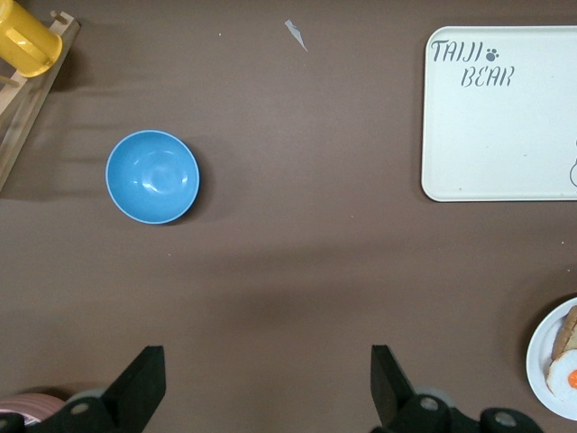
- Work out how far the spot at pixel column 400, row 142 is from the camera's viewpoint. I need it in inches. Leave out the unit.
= 21.5
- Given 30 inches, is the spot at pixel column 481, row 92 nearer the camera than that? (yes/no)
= Yes.
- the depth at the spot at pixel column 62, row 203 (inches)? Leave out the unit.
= 21.6
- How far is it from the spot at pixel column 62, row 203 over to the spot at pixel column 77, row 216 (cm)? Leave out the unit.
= 2.9
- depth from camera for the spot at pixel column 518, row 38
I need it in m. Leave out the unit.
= 0.527
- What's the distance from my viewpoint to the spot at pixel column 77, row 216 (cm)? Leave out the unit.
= 55.1
